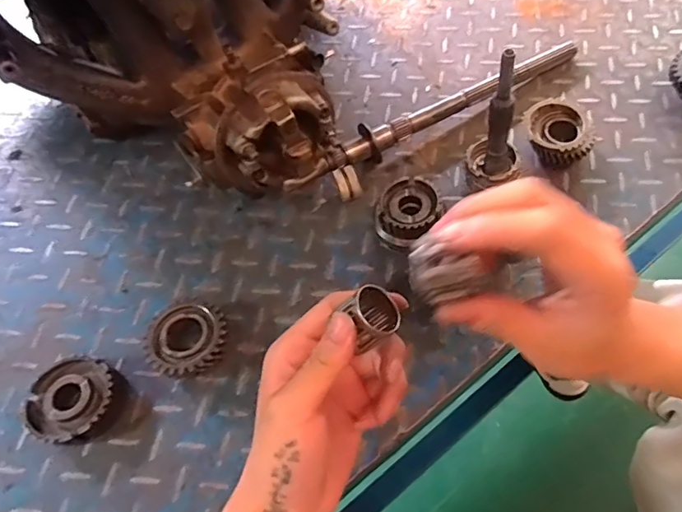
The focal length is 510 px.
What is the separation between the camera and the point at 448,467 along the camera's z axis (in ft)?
3.30

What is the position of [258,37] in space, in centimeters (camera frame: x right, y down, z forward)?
(-7.4, -20.8, 50.5)

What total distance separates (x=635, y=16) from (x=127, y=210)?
24.87 inches

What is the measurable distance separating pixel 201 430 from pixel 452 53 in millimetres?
484

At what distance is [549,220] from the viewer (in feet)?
0.67

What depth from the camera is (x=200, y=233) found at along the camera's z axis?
1.765 feet

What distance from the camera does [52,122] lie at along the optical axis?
63.5cm

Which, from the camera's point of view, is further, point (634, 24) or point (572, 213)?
point (634, 24)

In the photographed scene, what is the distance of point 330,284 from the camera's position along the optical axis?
481 mm

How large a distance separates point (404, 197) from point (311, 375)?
0.25 metres

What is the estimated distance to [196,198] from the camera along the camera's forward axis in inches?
21.89

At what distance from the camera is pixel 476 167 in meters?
0.46

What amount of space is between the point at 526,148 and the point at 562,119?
4.5 cm

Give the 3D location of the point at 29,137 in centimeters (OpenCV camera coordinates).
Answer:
(-34.0, -13.2, 63.3)

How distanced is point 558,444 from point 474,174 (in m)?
0.75

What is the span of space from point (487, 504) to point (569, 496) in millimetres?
162

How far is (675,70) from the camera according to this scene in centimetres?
50.0

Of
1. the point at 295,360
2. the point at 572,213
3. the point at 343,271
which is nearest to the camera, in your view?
the point at 572,213

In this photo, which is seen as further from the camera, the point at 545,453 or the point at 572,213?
the point at 545,453

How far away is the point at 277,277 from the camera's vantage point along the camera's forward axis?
491mm

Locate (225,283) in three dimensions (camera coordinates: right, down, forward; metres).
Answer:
(-0.105, 0.026, 0.504)

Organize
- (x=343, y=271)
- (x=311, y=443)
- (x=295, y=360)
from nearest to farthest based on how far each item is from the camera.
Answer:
1. (x=311, y=443)
2. (x=295, y=360)
3. (x=343, y=271)
